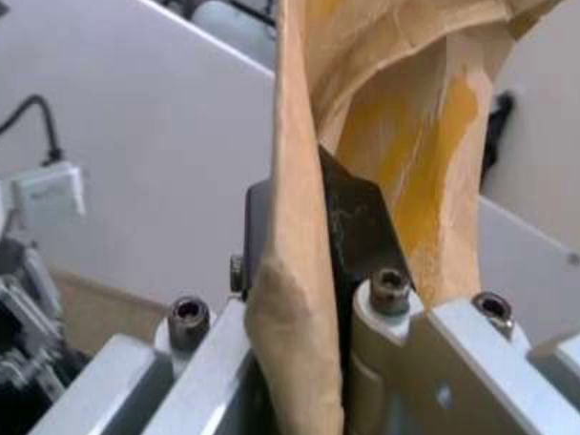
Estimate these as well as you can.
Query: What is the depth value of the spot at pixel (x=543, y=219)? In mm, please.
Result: 1573 mm
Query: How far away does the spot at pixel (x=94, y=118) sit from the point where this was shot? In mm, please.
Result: 728 mm
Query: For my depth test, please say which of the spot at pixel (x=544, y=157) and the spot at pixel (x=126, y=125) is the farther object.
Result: the spot at pixel (x=544, y=157)
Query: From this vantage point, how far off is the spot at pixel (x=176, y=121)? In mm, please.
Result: 770 mm
